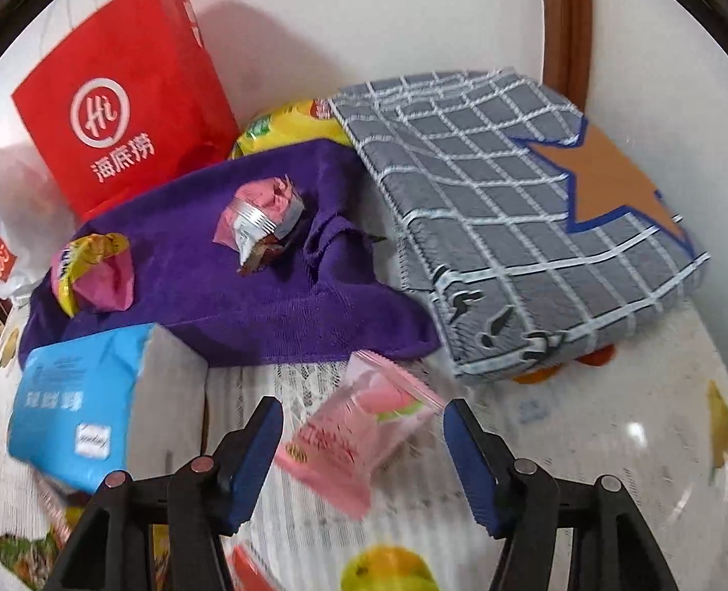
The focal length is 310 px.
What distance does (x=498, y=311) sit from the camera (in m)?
0.129

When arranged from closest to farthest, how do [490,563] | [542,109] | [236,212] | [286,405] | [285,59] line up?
1. [490,563]
2. [286,405]
3. [236,212]
4. [542,109]
5. [285,59]

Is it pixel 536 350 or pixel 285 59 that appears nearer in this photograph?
pixel 536 350

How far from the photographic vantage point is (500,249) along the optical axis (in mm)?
155

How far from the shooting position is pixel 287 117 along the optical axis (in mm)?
298

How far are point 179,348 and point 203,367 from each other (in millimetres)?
25

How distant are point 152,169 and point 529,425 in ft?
1.291

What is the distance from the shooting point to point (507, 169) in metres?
0.224

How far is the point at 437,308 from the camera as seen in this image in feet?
0.542

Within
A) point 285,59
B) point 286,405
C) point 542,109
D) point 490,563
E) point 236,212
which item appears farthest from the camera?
point 285,59

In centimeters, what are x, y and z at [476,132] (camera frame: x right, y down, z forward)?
(10.6, -15.8, 25.8)

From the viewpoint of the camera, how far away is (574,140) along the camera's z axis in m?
0.230

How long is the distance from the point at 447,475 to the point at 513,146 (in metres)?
0.270

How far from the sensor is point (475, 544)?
0.097 m

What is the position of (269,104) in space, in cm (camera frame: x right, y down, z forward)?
(-12.2, -25.5, 34.6)

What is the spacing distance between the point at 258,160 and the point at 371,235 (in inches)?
5.84

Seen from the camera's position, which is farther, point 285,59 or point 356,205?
point 285,59

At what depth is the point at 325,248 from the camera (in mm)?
168

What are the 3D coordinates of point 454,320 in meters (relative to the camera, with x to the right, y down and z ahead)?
(0.038, 0.010, 0.129)

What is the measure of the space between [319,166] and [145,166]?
205mm

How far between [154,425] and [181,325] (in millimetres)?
56

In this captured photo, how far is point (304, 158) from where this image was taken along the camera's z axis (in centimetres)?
26.6

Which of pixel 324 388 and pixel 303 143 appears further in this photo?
pixel 303 143
